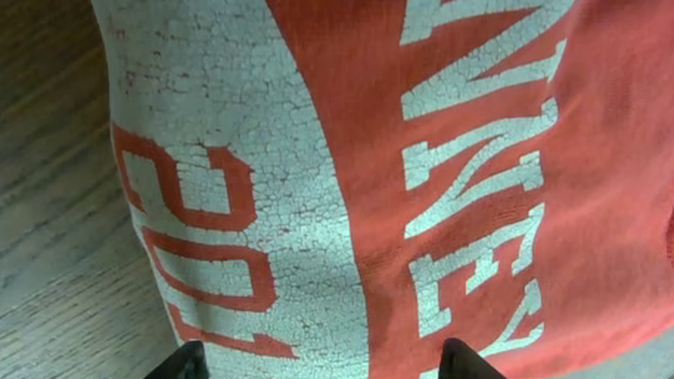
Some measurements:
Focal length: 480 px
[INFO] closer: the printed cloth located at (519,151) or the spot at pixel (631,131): the printed cloth located at (519,151)
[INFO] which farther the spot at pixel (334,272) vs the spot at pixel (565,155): the spot at pixel (565,155)
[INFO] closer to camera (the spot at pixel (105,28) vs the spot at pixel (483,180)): the spot at pixel (105,28)
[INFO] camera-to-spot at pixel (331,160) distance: 7.5cm
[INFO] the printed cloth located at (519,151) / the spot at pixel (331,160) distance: 4.9cm
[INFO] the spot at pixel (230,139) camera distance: 6.9cm
